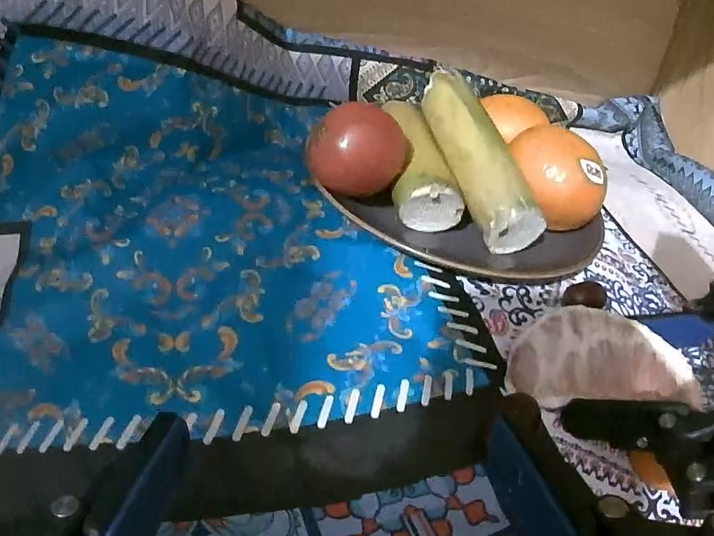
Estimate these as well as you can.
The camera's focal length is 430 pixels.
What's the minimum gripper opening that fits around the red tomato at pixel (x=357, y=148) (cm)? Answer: 4.7
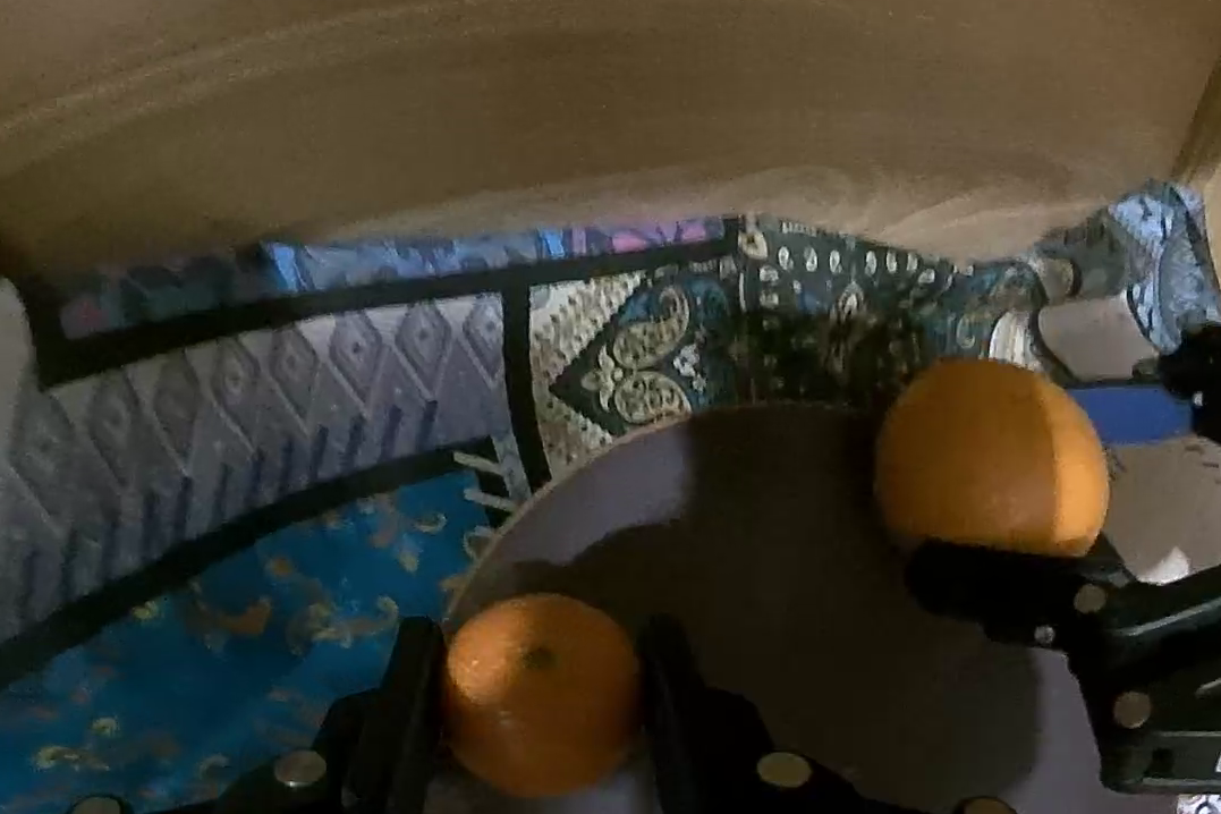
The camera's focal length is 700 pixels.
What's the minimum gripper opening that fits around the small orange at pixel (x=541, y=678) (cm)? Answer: 3.0
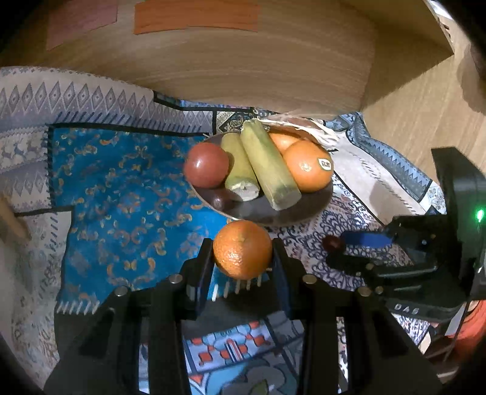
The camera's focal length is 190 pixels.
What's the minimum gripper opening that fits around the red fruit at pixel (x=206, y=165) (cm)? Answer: 4.4
